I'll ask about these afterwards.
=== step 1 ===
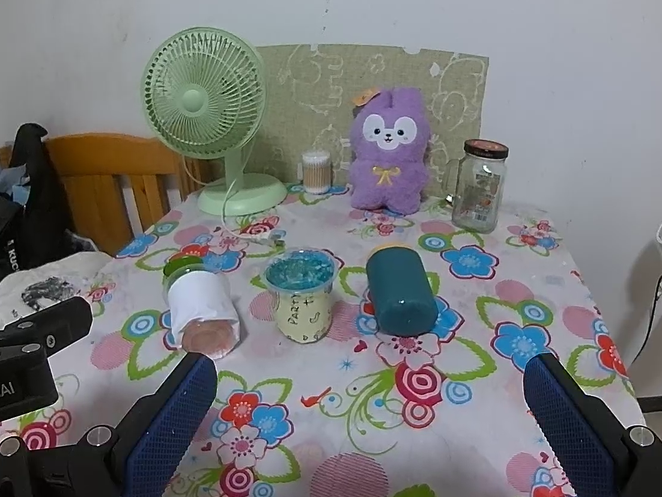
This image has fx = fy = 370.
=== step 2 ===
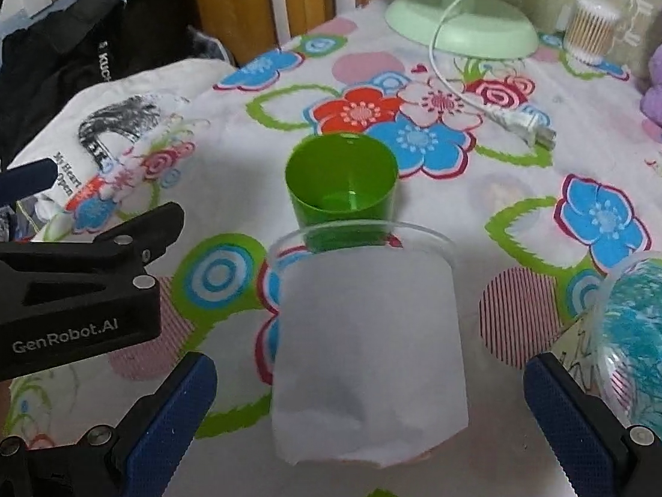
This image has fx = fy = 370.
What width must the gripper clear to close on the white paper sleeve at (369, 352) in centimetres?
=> 6.2
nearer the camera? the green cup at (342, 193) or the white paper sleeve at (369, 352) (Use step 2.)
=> white paper sleeve
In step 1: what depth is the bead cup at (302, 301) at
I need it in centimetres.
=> 34.5
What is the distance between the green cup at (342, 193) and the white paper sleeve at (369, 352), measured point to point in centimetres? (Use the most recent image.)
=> 11.8
